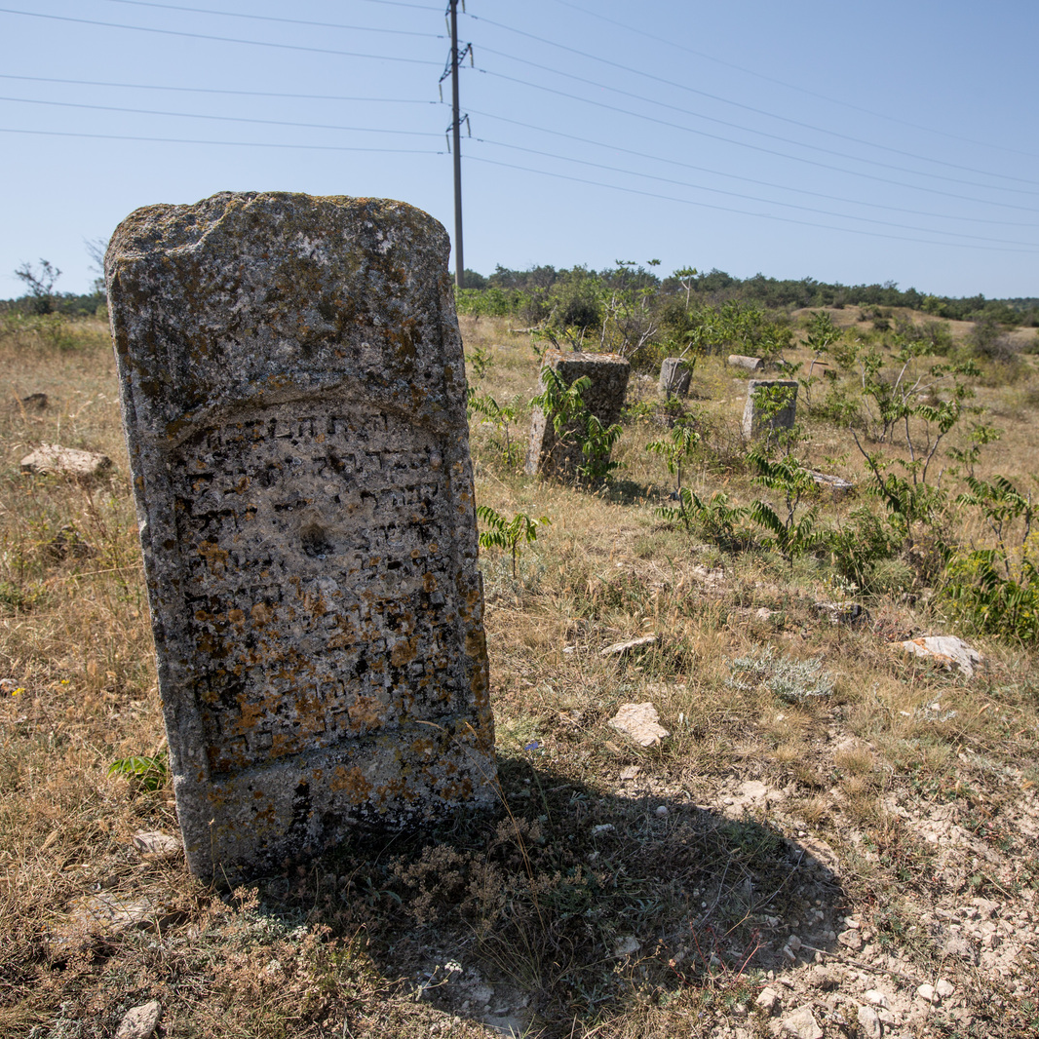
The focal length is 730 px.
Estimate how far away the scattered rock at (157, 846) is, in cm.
246.9
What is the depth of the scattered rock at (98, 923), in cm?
217.8
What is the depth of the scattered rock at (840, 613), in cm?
453.5
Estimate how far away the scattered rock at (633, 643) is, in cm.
383.6
